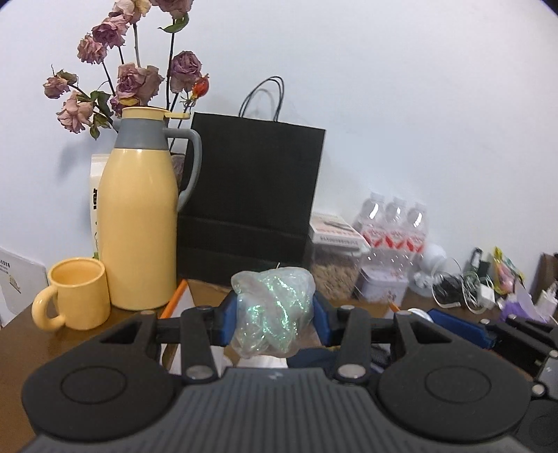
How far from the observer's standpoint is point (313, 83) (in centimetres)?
51.2

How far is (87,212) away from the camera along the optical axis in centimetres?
57.3

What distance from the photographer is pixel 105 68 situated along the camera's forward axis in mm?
446

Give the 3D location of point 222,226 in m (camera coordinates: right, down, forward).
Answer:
(-0.102, -0.011, 0.483)

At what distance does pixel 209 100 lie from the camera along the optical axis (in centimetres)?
51.6

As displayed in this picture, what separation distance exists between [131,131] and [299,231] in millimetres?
334

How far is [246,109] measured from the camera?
526 millimetres

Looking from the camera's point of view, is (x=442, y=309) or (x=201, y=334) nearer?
(x=201, y=334)

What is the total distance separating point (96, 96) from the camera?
36.2 cm

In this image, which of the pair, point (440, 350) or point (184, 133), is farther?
point (184, 133)

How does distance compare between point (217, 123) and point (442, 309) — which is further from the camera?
point (442, 309)

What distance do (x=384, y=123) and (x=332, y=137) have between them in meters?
0.135

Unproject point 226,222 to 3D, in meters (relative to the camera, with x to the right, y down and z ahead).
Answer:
(-0.094, -0.018, 0.483)

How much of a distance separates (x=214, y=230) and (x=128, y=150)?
0.225 metres

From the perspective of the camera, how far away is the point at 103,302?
30.7 centimetres

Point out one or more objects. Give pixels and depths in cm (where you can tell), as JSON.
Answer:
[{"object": "tabletop", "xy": [21, 335]}, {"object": "yellow mug", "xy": [75, 294], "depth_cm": 26.2}, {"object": "crumpled iridescent plastic wrap", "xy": [274, 307], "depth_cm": 13.1}]

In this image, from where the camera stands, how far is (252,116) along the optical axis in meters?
0.531

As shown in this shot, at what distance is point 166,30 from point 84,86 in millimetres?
440
